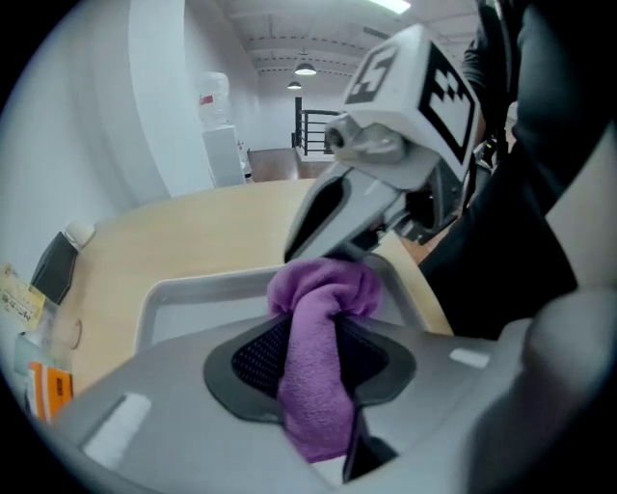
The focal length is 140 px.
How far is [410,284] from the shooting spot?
15.7cm

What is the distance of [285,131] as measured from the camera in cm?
334.4

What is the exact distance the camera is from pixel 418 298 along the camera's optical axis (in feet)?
0.474

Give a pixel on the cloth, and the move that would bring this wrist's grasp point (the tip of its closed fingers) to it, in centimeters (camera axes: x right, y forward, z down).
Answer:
(328, 288), offset (0.5, -1.1, -2.2)

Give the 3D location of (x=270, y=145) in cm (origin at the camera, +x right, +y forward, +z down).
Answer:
(-109.3, 348.9, -274.0)

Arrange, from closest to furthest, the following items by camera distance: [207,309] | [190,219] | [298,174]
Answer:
[207,309]
[190,219]
[298,174]

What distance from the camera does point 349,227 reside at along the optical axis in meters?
0.088

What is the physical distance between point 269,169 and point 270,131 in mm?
1831

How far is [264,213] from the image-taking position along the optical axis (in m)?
0.240

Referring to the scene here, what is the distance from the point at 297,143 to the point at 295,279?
401.9 centimetres

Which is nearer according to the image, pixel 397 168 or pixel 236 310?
pixel 397 168

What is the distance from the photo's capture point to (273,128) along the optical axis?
3207 millimetres

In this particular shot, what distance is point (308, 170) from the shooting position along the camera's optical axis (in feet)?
7.974

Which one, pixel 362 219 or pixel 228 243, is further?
pixel 228 243

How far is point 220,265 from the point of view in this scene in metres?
0.168

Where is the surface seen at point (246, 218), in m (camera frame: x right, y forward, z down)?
(-0.107, 0.230, -0.043)

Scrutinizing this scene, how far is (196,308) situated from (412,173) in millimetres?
197

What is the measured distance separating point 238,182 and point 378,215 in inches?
62.06
